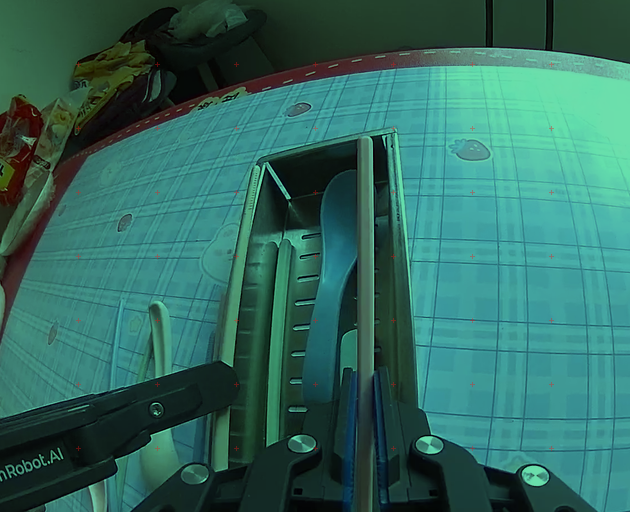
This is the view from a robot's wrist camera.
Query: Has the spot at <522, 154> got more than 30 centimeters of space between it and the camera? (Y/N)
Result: N
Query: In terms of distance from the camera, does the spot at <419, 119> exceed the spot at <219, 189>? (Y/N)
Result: N
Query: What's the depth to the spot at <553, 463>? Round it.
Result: approx. 11 centimeters
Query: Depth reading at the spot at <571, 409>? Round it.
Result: approx. 12 centimeters
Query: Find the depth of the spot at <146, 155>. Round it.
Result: approx. 42 centimeters
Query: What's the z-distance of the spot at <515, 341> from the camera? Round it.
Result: approx. 15 centimeters
